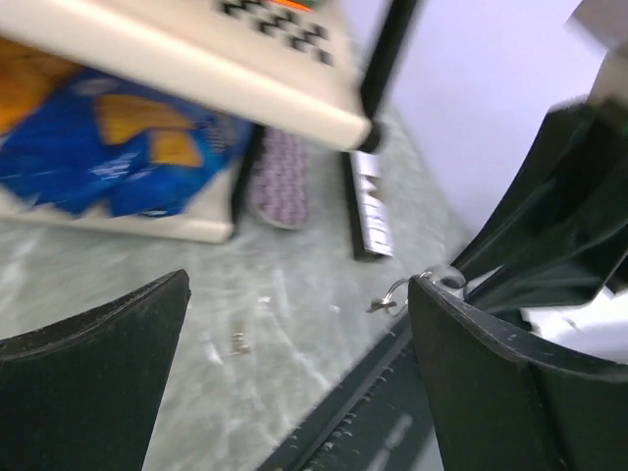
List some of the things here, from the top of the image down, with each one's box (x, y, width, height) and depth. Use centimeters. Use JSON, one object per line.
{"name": "white shelf rack", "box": [0, 0, 370, 150], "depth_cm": 22.6}
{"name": "blue plastic bag", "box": [0, 70, 252, 147], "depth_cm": 27.2}
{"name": "gray patterned object", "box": [0, 112, 467, 359], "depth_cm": 44.2}
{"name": "gray patterned object", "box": [249, 129, 59, 101], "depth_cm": 48.3}
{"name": "white shelf rack", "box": [0, 169, 236, 74], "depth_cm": 39.6}

